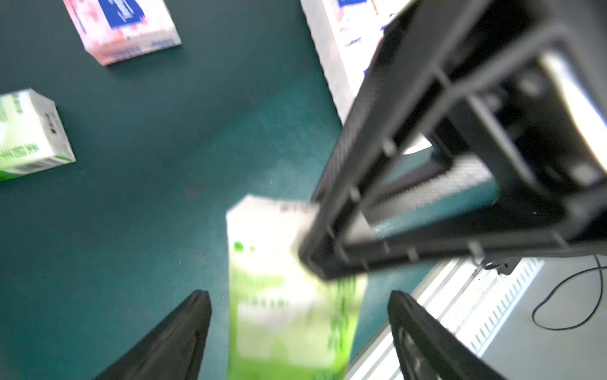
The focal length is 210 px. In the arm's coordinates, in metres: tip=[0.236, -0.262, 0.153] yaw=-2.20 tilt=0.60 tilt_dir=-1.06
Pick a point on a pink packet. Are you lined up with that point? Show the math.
Pink packet: at (121, 29)
Going straight down, the gripper lands at: (266, 244)
Offset right in the picture: about -0.126 m
Offset up in the picture: about 0.182 m
Picture right, in the arm's axes = (cos(yaw), sin(yaw)) = (cos(-2.20), sin(-2.20)) = (-0.589, -0.808)
Picture up, in the arm's axes = (-sin(yaw), cos(yaw)) = (0.808, -0.589)
Move = offset right * picture right + offset up * picture up = -0.126 * (-0.589, -0.808) + 0.182 * (0.808, -0.589) = (0.221, -0.005) m
Goal = tip + move = (0.236, -0.262) + (0.221, -0.005) = (0.457, -0.267) m
Length of the move = sqrt(0.221^2 + (-0.005)^2) = 0.221 m
Lined up (within 0.02 m)? 0.221 >= 0.02, so no
